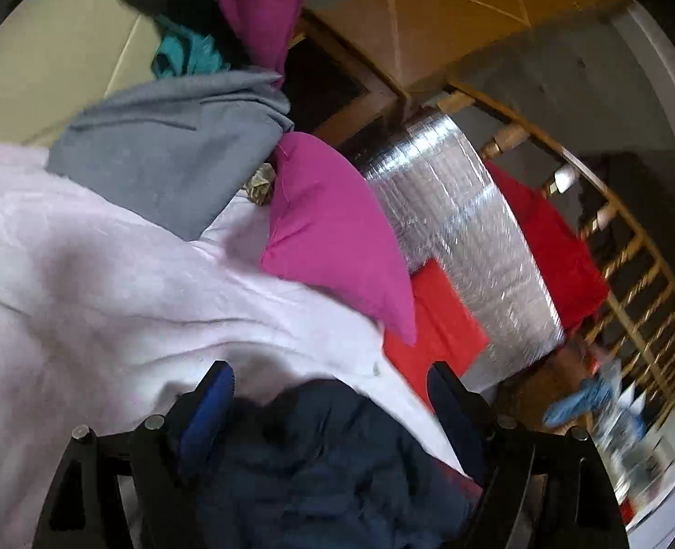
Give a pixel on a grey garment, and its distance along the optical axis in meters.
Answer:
(181, 157), 0.295 meters

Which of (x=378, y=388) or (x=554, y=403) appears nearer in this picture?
(x=378, y=388)

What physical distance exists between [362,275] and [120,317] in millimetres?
289

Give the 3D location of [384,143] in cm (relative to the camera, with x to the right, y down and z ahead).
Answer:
(14.8, -41.0, 81.2)

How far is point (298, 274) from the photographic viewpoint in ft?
1.05

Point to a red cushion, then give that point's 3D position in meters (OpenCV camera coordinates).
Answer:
(439,327), at (0.309, 0.158, 0.809)

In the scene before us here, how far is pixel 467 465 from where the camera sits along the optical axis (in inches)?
2.65

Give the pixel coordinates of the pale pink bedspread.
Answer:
(75, 286)

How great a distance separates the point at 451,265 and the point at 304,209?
26.99 inches

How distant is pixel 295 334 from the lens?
413 mm

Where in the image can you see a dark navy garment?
(328, 470)

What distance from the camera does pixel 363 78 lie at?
57.8 cm

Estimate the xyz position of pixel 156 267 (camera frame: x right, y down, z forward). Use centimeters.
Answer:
(-19.5, -0.9, 26.0)

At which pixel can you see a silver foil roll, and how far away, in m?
(462,249), 0.857 m

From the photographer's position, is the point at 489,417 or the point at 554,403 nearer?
the point at 489,417

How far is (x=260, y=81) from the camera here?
357mm

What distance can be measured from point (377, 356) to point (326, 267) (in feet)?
0.92

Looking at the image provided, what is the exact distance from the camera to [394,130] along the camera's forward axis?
31.68 inches

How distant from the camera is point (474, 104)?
784 millimetres

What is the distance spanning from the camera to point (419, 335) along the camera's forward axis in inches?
30.04

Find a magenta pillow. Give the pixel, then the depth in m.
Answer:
[328,235], 0.338 m

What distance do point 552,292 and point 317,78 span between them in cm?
102.6

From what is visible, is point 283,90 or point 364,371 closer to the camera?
point 364,371
